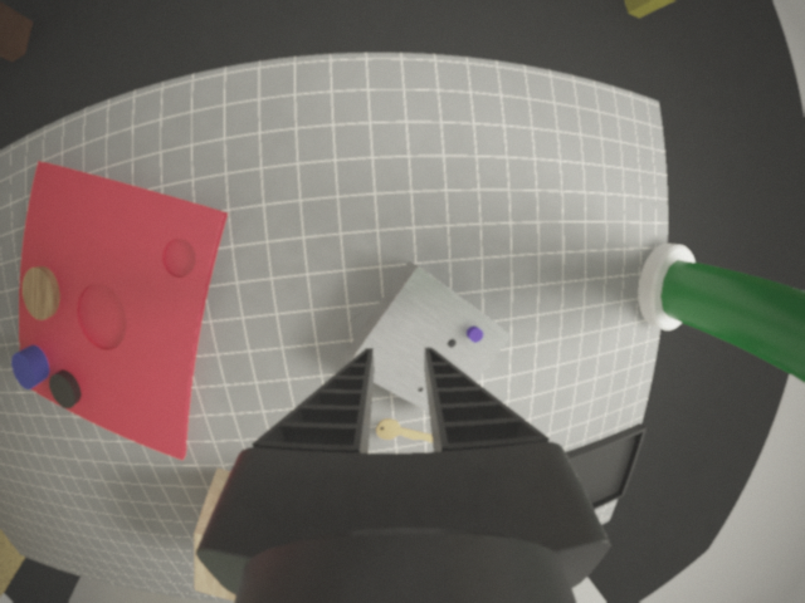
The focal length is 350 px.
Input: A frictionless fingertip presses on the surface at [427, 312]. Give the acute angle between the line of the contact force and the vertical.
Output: 0°
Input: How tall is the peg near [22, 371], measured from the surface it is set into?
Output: 2.3 centimeters
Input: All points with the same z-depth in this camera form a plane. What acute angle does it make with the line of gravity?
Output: 73°
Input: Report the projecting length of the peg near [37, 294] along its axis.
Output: 0.9 centimeters
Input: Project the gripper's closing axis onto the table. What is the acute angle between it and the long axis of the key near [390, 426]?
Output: 15°
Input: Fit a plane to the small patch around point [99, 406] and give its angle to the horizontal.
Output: 0°
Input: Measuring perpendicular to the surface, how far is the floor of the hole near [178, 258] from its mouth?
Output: 0.5 centimeters
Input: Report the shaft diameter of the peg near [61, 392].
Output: 3.3 centimeters
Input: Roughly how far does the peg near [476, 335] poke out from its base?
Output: 0.6 centimeters
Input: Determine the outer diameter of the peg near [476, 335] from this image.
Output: 1.0 centimeters
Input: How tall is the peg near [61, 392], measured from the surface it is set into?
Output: 1.1 centimeters
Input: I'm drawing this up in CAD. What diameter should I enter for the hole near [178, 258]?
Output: 2.7 centimeters
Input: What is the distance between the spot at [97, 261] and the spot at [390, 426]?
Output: 26.3 centimeters
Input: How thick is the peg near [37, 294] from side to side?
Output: 4.3 centimeters
